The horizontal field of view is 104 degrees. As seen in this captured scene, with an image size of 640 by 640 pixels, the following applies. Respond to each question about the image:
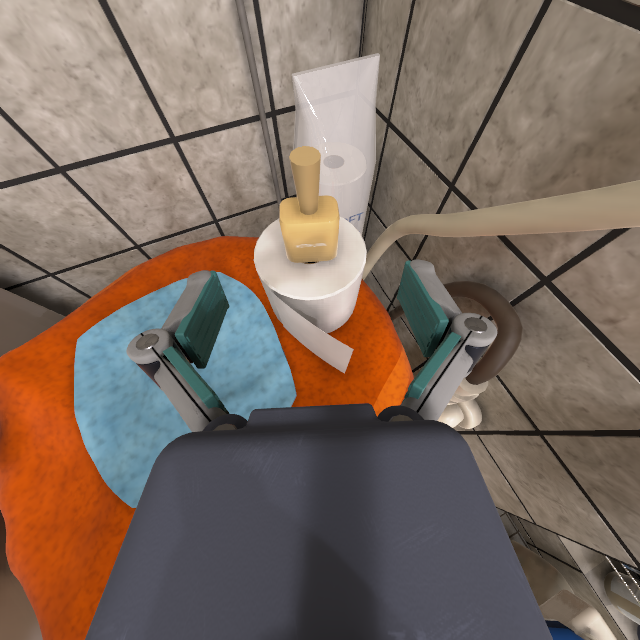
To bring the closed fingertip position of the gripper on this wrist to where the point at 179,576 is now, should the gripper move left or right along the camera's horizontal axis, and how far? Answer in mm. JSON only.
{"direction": "left", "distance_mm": 18}

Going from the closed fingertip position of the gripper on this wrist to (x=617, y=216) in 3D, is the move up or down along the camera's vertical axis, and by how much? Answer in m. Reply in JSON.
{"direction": "up", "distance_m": 0.032}

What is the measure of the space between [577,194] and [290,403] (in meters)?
0.287

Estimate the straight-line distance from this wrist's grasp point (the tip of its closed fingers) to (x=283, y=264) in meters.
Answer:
0.129

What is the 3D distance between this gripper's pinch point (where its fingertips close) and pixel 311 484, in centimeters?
10.2

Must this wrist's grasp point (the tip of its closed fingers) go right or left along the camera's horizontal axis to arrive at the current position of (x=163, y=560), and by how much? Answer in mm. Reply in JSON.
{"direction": "left", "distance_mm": 21}

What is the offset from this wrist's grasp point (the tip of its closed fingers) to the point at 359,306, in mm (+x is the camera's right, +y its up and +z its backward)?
(59, -1, -208)

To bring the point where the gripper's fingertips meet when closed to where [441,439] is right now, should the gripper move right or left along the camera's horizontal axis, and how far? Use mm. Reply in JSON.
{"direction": "right", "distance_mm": 30}

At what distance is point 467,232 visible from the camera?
0.214 m

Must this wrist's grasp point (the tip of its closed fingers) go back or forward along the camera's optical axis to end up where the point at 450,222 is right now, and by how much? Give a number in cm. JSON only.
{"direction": "forward", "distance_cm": 9.4}

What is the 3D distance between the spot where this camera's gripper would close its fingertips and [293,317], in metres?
0.120

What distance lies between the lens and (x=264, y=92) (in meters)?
0.353

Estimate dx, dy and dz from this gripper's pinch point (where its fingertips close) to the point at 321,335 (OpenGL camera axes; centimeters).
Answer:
(0.6, -3.5, -10.1)

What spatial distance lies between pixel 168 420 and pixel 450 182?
44.2 centimetres

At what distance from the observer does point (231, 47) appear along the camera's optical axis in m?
0.303

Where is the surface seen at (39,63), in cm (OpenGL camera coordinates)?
(-29.1, 26.7, -25.6)

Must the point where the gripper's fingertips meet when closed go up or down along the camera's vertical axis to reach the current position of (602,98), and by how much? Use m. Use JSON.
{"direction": "up", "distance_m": 0.131}

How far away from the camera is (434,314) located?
99 mm

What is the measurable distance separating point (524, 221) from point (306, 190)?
15.2 cm

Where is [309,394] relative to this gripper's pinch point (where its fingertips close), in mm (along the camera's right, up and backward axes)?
(-8, -109, -161)
